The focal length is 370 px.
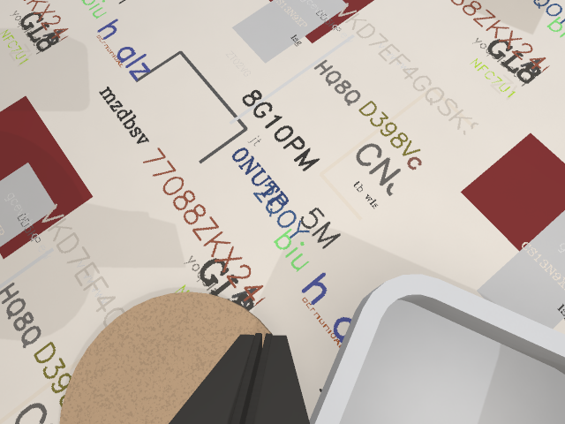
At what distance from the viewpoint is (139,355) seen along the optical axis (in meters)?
0.175

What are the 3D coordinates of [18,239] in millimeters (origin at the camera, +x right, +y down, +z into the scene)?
(-136, 14, 204)

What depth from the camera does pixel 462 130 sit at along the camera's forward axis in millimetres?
191

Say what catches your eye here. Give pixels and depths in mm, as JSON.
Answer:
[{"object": "coaster", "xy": [154, 359], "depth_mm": 174}]

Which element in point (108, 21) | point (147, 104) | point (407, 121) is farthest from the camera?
point (108, 21)

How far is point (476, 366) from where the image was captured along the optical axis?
15.6cm

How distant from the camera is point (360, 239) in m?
0.181

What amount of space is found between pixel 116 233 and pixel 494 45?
0.771 ft

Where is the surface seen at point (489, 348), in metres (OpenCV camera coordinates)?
(0.093, 0.061, 0.157)

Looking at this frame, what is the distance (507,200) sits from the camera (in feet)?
0.582

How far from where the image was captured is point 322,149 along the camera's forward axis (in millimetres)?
198

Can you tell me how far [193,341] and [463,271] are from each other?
0.132 meters

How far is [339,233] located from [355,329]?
6.1 centimetres

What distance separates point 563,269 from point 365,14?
179 mm

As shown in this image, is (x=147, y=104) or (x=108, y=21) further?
(x=108, y=21)

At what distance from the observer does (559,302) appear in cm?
16.1

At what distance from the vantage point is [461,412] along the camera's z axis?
15.2 cm
